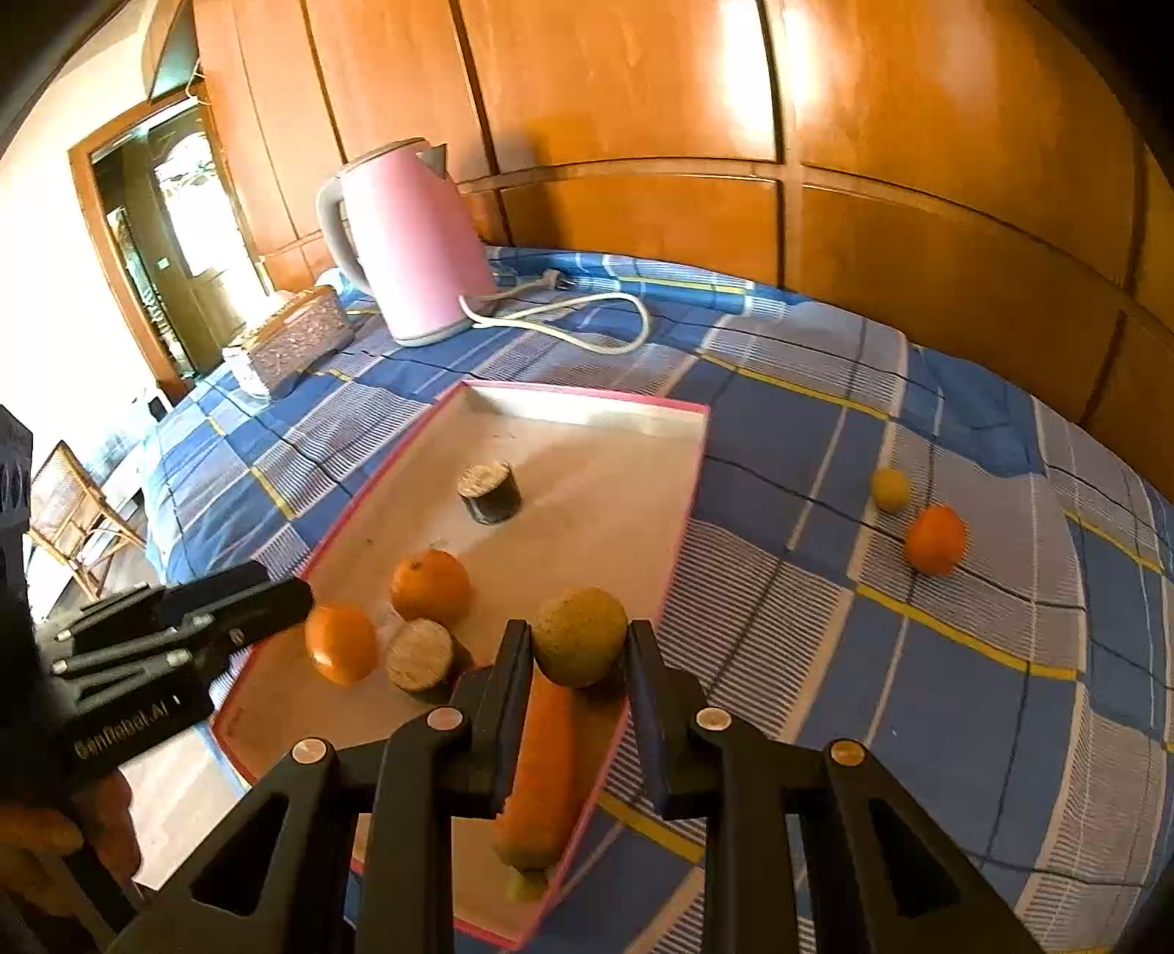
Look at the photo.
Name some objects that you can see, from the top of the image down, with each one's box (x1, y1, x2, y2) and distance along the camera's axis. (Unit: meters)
- pink electric kettle: [317, 138, 495, 346]; 0.372 m
- tissue box: [222, 286, 354, 400]; 0.461 m
- white tray: [213, 382, 707, 949]; 0.276 m
- brown cylindrical piece: [458, 461, 522, 525]; 0.252 m
- small yellow fruit: [870, 467, 911, 514]; 0.225 m
- small yellow fruit: [532, 588, 627, 688]; 0.111 m
- orange carrot: [493, 667, 582, 871]; 0.129 m
- small yellow fruit: [507, 869, 547, 903]; 0.119 m

